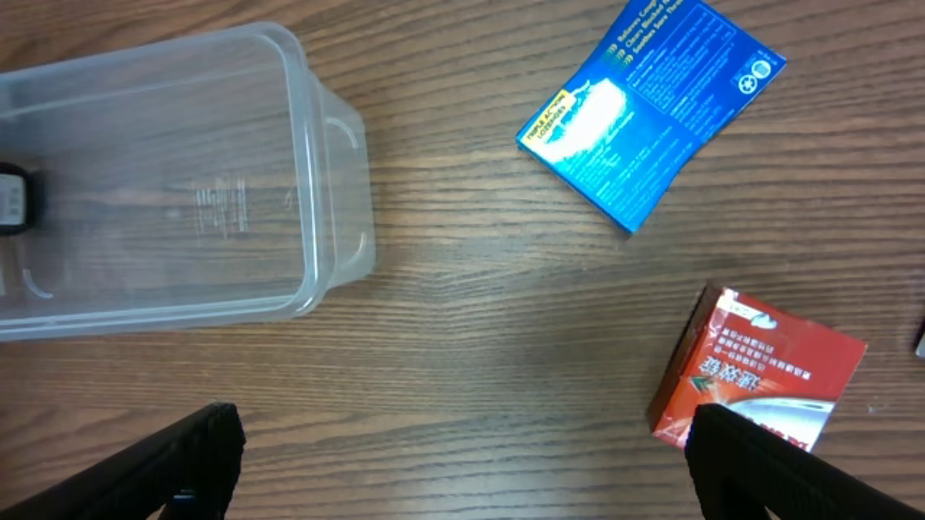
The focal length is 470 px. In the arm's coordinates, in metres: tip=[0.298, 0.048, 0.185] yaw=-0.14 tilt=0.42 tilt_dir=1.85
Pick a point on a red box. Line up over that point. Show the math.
Red box: at (762, 361)
Spot straight below the gripper: (516, 301)
Offset right in the picture ≈ 0.123 m
Offset up in the picture ≈ -0.020 m
Picture right, in the arm's axes = (cos(yaw), sin(yaw)) = (cos(-0.14), sin(-0.14)) = (0.990, -0.140)
Picture up, in the arm's axes = (-sin(yaw), cos(yaw)) = (0.140, 0.990)
Move = offset right * picture right + offset up * picture up = 0.123 * (0.990, -0.140) + (-0.020) * (0.140, 0.990) = (0.119, -0.037) m
Goal = tip + move = (0.298, 0.048) + (0.119, -0.037) = (0.417, 0.011) m
Length of the move = sqrt(0.119^2 + (-0.037)^2) = 0.125 m
Lined up before moving (within 0.02 m)? 0.125 >= 0.02, so no
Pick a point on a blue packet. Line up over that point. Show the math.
Blue packet: at (680, 70)
Spot straight below the gripper: (516, 301)
Offset right in the picture ≈ 0.082 m
Offset up in the picture ≈ 0.125 m
Picture right, in the arm's axes = (cos(yaw), sin(yaw)) = (cos(-0.14), sin(-0.14)) = (0.990, -0.140)
Picture up, in the arm's axes = (-sin(yaw), cos(yaw)) = (0.140, 0.990)
Move = offset right * picture right + offset up * picture up = 0.082 * (0.990, -0.140) + 0.125 * (0.140, 0.990) = (0.099, 0.112) m
Goal = tip + move = (0.298, 0.048) + (0.099, 0.112) = (0.397, 0.160) m
Length of the move = sqrt(0.099^2 + 0.112^2) = 0.149 m
Lined up before moving (within 0.02 m)? 0.149 >= 0.02, so no
